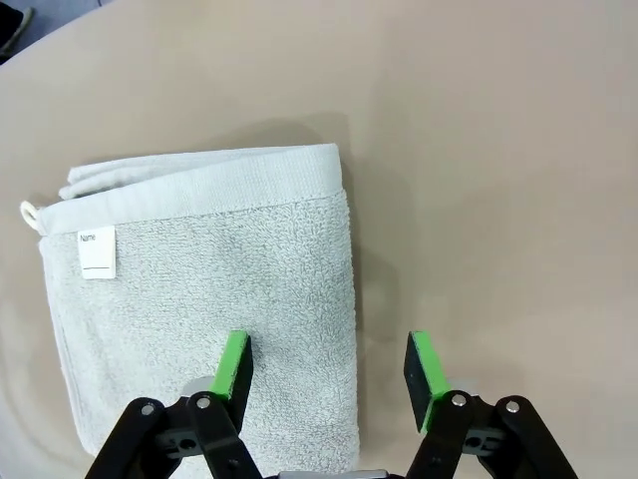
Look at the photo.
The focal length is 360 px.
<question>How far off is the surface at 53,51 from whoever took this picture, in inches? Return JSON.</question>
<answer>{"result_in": 6.3}</answer>
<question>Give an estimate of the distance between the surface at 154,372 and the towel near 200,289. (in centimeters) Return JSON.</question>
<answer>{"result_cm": 6.1}</answer>
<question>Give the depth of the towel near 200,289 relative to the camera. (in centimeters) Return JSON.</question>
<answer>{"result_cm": 15.4}</answer>
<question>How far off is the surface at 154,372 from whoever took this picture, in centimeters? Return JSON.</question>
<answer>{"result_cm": 16.9}</answer>
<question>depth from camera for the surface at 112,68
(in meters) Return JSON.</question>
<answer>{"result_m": 0.156}</answer>
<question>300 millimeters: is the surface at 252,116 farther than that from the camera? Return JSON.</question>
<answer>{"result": false}</answer>
